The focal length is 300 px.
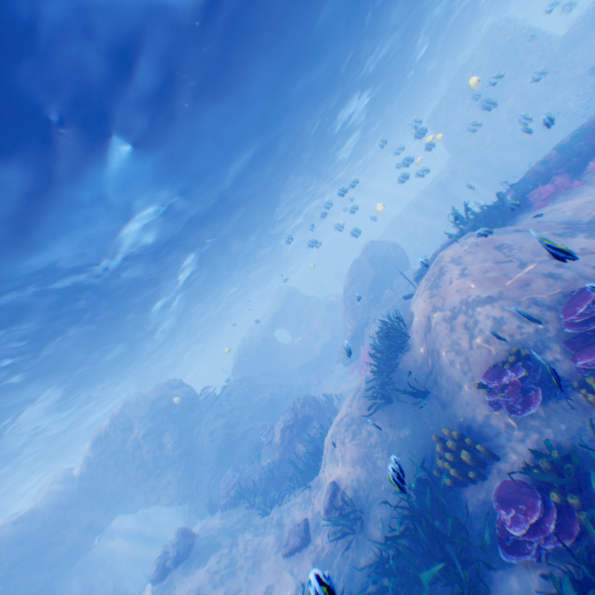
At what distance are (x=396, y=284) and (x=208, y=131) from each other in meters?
16.1

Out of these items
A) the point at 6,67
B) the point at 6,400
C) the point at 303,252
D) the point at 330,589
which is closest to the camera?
the point at 330,589

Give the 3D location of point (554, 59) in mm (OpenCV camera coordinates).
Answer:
(18753, -17329, 21703)

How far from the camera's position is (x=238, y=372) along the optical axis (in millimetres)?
30062

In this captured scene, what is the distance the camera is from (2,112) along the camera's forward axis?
19.4 ft

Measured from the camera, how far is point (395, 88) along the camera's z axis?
75.0 ft

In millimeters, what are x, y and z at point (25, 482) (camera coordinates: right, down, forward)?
(-24437, 16667, 26734)

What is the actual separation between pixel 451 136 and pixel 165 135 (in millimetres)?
30422

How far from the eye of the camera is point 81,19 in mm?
5766

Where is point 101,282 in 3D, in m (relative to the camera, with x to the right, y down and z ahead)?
(-8.36, -0.66, 12.70)

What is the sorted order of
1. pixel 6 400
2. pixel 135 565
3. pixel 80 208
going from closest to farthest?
pixel 80 208 → pixel 6 400 → pixel 135 565

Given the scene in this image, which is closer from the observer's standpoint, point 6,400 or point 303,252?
point 6,400

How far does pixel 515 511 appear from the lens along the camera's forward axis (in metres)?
4.92

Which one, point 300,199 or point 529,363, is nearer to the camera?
point 529,363

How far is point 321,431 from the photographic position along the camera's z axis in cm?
1380

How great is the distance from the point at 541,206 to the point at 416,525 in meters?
10.4

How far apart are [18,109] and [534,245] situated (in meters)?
11.9

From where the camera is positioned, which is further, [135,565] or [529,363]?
[135,565]

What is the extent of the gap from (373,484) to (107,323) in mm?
14897

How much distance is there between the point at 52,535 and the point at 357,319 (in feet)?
66.8

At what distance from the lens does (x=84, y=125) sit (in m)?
7.30

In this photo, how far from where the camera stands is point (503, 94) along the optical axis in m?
25.4

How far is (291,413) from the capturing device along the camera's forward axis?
15.8 m
